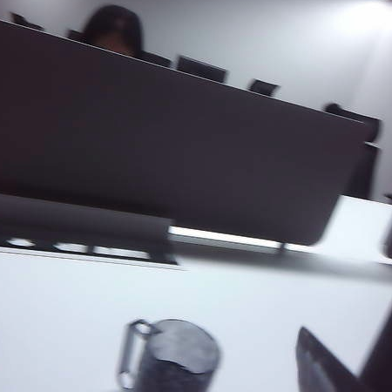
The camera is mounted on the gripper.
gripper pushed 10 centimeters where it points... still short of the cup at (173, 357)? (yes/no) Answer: yes
